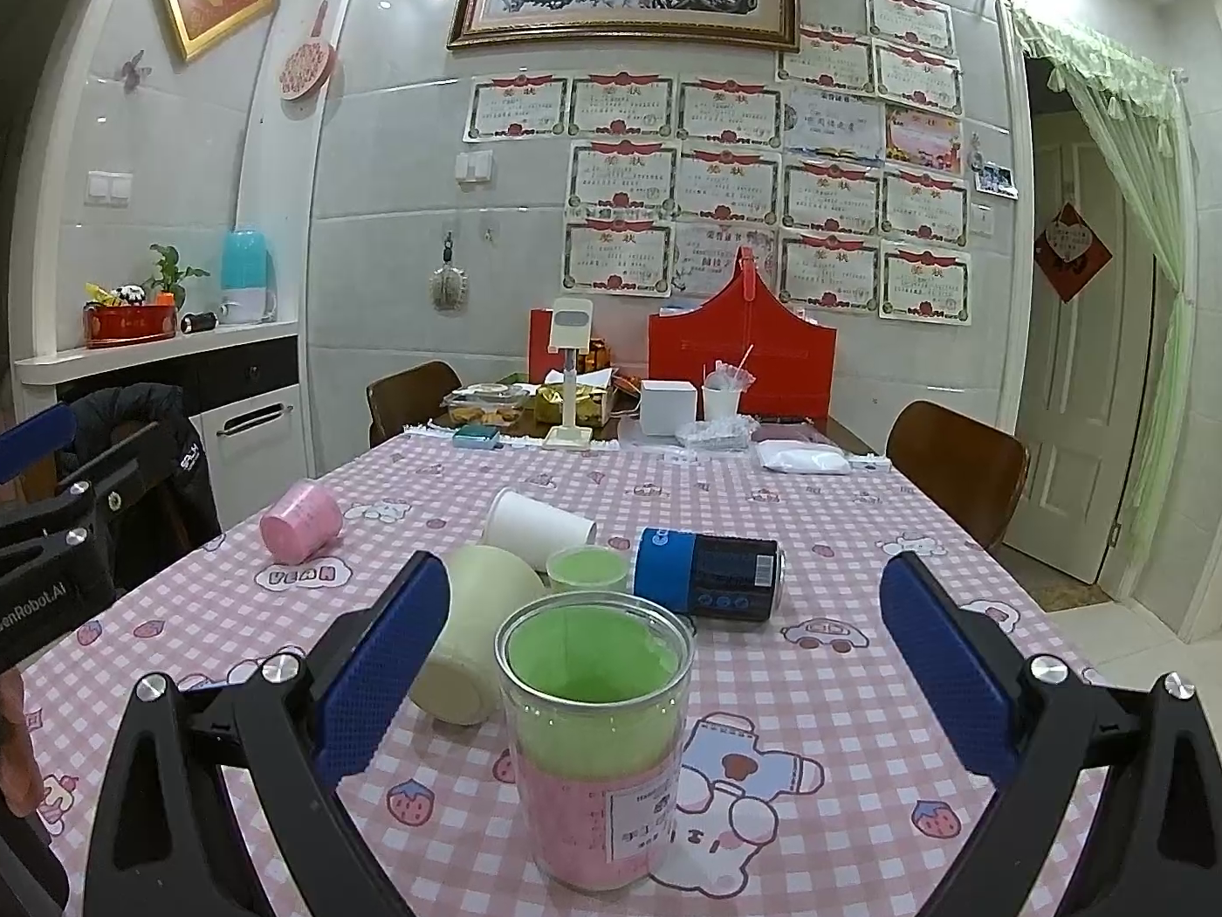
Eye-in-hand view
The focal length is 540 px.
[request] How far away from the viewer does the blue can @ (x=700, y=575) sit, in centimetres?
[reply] 38.9 cm from the camera.
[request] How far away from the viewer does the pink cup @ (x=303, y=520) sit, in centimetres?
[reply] 40.7 cm from the camera.
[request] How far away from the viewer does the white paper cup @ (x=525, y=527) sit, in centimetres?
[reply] 44.0 cm from the camera.
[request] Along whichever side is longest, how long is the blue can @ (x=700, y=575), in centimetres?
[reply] Roughly 11.0 cm.
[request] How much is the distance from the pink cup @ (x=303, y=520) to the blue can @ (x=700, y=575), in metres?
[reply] 0.359 m or so.
